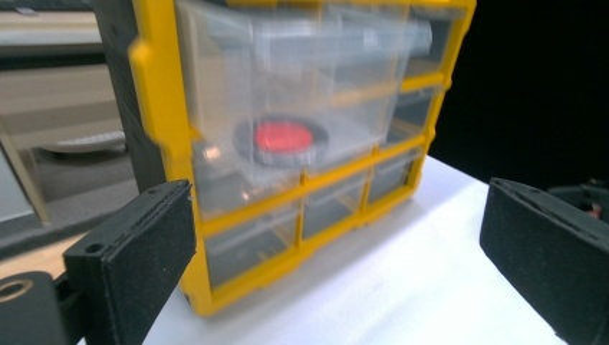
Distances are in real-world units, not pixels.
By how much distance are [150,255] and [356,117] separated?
16.1 centimetres

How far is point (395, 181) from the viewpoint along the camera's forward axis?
0.505 meters

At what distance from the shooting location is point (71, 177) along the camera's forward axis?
1535 mm

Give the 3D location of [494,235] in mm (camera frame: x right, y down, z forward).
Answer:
(56, 18, 92)

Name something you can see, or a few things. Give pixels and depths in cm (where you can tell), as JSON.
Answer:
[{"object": "pulled-out drawer", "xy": [286, 86]}, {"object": "organizer", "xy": [161, 130], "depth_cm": 20.0}]

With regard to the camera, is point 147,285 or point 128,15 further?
point 128,15

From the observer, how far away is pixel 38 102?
1082 mm

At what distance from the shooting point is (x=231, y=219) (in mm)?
287

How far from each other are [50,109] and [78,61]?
376mm

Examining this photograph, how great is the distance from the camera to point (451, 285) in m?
0.390

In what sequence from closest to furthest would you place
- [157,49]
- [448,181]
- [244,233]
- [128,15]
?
[157,49], [128,15], [244,233], [448,181]

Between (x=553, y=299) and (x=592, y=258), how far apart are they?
0.052ft

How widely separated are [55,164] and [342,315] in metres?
1.853

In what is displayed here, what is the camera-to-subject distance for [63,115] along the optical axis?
1.136 meters

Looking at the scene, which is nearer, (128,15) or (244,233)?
(128,15)

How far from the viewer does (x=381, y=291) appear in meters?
0.375

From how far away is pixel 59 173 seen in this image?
1554 mm

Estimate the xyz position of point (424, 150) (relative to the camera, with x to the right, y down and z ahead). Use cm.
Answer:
(18.8, -3.5, 48.9)
